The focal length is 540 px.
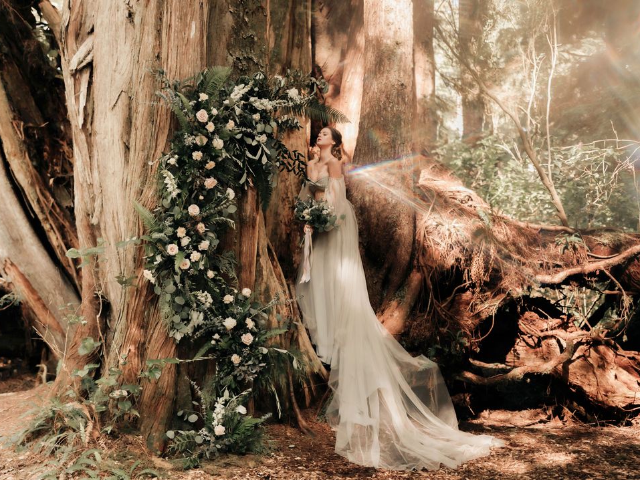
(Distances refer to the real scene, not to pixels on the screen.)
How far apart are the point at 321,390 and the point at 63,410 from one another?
2054 mm

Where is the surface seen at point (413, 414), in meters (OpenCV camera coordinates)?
(0.74, 1.38, 4.29)

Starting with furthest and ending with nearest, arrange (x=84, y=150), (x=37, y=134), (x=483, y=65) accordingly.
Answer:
(x=483, y=65)
(x=37, y=134)
(x=84, y=150)

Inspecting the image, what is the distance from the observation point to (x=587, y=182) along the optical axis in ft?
26.9

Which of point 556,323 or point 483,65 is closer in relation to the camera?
point 556,323

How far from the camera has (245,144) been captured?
3844 mm

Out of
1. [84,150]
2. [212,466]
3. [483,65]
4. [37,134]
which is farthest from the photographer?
[483,65]

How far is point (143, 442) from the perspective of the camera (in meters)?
3.54

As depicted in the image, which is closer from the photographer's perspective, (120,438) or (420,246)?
(120,438)

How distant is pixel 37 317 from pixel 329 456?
323cm

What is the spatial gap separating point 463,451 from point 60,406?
276 cm

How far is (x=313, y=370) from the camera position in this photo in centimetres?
459

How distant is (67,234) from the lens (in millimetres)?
5220

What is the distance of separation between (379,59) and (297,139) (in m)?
1.40

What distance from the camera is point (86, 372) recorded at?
3.64m

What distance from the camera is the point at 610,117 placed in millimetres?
8950

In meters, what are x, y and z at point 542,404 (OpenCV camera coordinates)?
(2.12, 1.57, 5.18)

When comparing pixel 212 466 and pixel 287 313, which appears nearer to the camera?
pixel 212 466

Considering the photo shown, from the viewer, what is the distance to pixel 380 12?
579 cm

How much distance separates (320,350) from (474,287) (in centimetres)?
183

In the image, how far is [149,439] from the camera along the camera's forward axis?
3.57 meters

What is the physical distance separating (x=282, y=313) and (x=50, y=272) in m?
2.37

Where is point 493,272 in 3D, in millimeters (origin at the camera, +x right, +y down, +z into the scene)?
(1738, 326, 5461)
